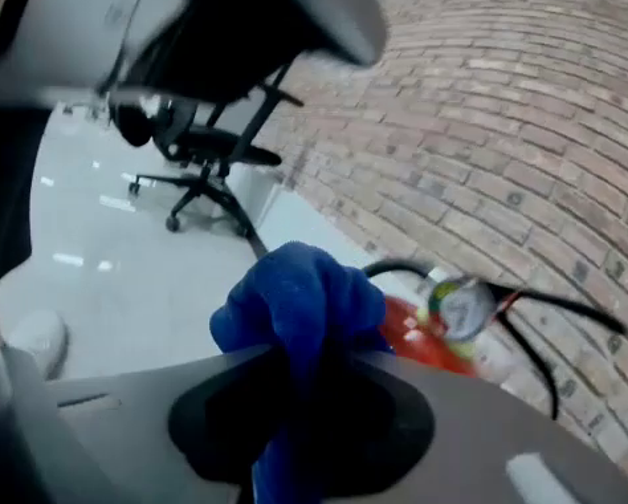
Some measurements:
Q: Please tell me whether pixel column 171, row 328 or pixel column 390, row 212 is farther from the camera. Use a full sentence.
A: Of pixel column 171, row 328 and pixel column 390, row 212, the more distant from the viewpoint is pixel column 390, row 212.
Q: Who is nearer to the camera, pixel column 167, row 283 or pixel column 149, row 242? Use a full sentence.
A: The nearer to the camera, of pixel column 167, row 283 and pixel column 149, row 242, is pixel column 167, row 283.
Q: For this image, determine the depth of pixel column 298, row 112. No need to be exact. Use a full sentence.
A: The distance between the lens and pixel column 298, row 112 is 988mm.
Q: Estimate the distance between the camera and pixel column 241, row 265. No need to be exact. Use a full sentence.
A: As far as I can tell, pixel column 241, row 265 is 766mm from the camera.
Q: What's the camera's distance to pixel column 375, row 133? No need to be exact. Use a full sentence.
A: From where the picture was taken, pixel column 375, row 133 is about 597mm away.
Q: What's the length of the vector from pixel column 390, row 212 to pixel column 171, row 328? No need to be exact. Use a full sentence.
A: The vector from pixel column 390, row 212 to pixel column 171, row 328 has a length of 625mm.
